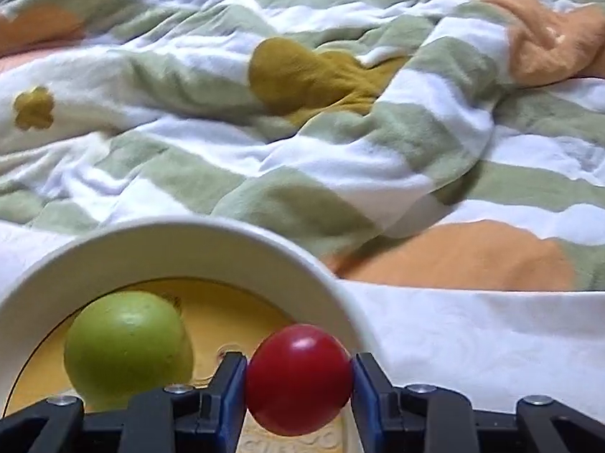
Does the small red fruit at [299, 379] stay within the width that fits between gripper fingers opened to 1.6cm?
No.

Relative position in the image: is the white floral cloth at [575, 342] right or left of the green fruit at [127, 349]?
right

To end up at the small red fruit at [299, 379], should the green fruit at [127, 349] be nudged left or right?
right

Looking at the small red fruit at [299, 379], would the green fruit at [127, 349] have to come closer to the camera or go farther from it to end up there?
closer

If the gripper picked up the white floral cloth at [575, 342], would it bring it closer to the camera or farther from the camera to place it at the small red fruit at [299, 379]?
closer

